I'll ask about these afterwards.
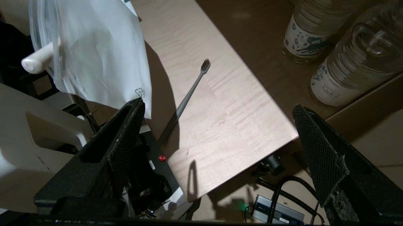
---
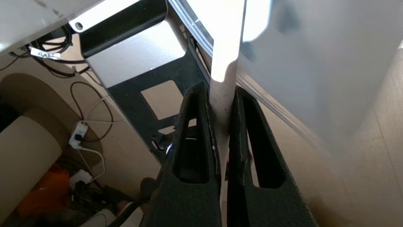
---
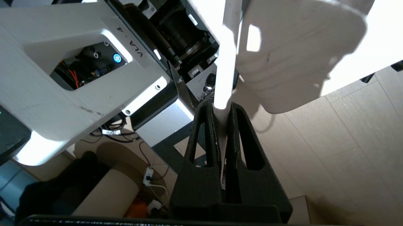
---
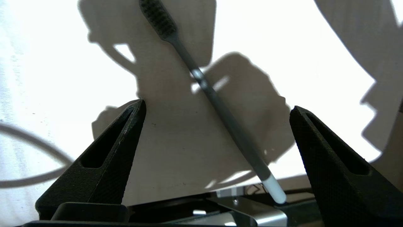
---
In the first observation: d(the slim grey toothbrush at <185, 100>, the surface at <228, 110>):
7.6 centimetres
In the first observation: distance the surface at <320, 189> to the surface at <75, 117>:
48.7 centimetres
